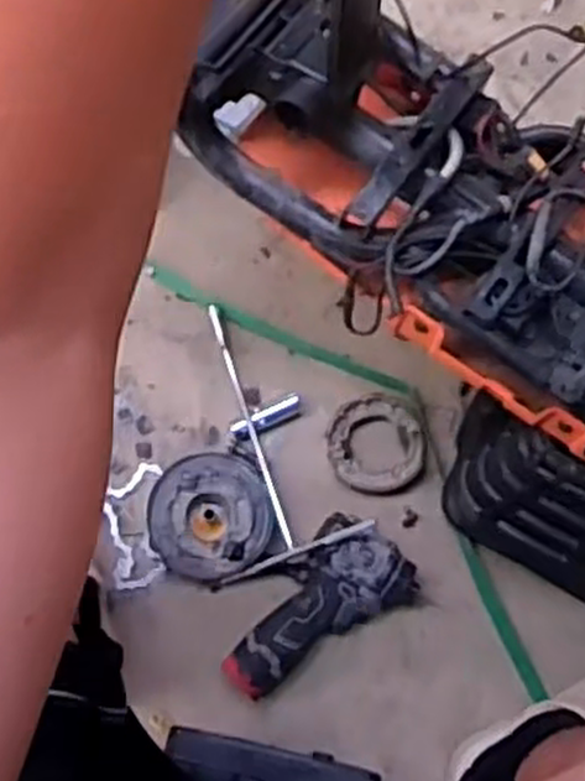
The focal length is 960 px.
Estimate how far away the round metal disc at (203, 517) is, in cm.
100.5
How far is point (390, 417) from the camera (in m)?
1.008
